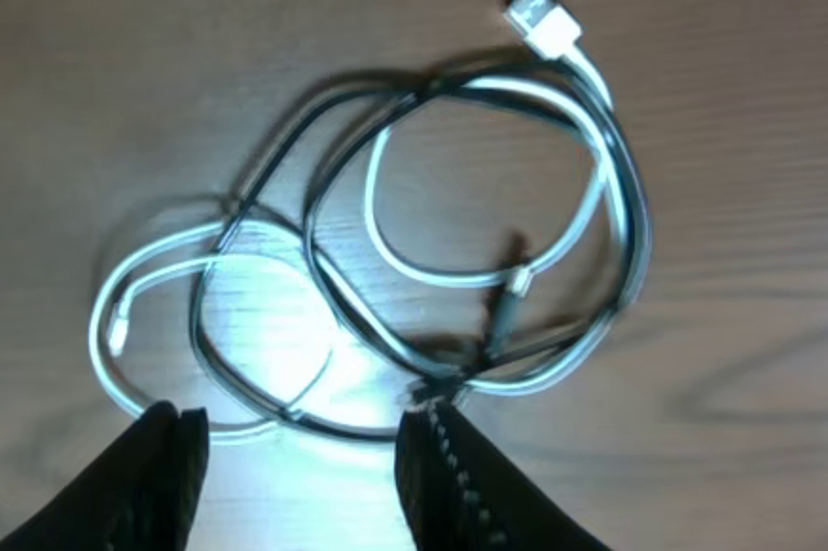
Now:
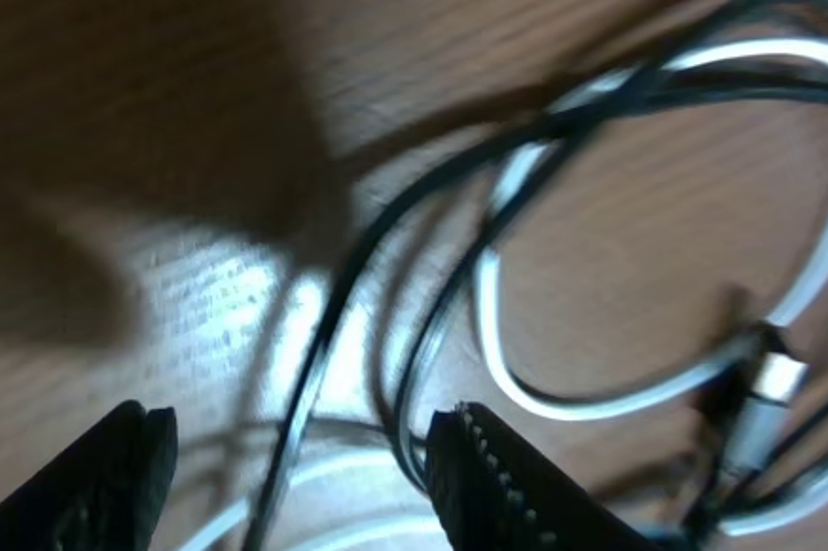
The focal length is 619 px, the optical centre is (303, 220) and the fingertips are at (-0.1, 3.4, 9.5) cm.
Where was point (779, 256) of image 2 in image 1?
[548, 225]
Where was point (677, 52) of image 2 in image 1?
[488, 77]
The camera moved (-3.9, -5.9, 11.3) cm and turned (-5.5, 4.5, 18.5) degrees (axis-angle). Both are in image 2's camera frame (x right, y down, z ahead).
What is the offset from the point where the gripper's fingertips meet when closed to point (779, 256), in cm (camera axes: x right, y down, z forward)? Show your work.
In image 1: (548, 225)
Lens distortion: small
Without the rotation = (548, 225) rotated by (5.5, -4.5, -18.5) degrees = (476, 98)
Disparity in x = 476 − 779 = -303 px
Pixels from centre = 476 − 303 = 173 px
Depth = (focal length × move right − pixels from centre × move ahead) ÷ disparity = (619 × (-3.9) − 173 × 11.3) ÷ (-303) = (-2414.1 − 1954.9) ÷ (-303) = -4369 ÷ (-303) = 14.4 cm
Right of the camera = (x − centre x) × depth ÷ focal length = (779 − 303) × 14.4 ÷ 619 = 11.1 cm
Down from the camera = (y − centre y) × depth ÷ focal length = (256 − 220) × 14.4 ÷ 619 = 0.8 cm
From the fingertips = (right, down, depth) − fingertips = (11.1, 0.8, 14.4) − (-0.1, 3.4, 9.5) = (11.2, -2.6, 4.9) cm
Between the fingers? no
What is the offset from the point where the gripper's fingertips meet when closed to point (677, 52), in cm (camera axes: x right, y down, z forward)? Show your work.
In image 1: (488, 77)
Lens distortion: small
Without the rotation = (488, 77) rotated by (5.5, -4.5, -18.5) degrees = (377, -28)
Disparity in x = 377 − 677 = -300 px
Pixels from centre = 377 − 303 = 74 px
Depth = (focal length × move right − pixels from centre × move ahead) ÷ disparity = (619 × (-3.9) − 74 × 11.3) ÷ (-300) = (-2414.1 − 836.2) ÷ (-300) = -3250.3 ÷ (-300) = 10.8 cm
Right of the camera = (x − centre x) × depth ÷ focal length = (677 − 303) × 10.8 ÷ 619 = 6.5 cm
Down from the camera = (y − centre y) × depth ÷ focal length = (52 − 220) × 10.8 ÷ 619 = -2.9 cm
From the fingertips = (right, down, depth) − fingertips = (6.5, -2.9, 10.8) − (-0.1, 3.4, 9.5) = (6.6, -6.3, 1.3) cm
Between the fingers? no
